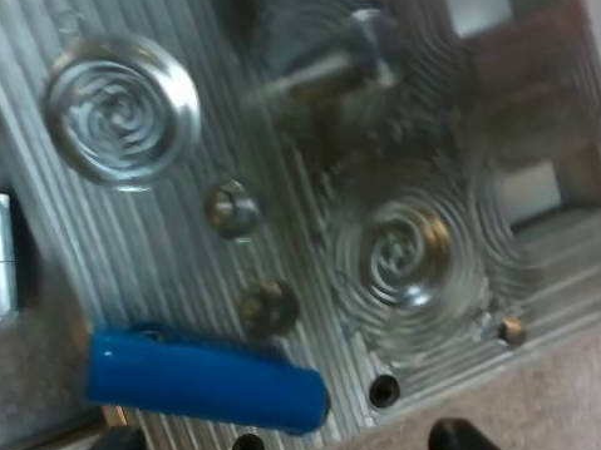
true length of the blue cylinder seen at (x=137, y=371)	0.069 m
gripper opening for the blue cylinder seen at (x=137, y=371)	0.019 m
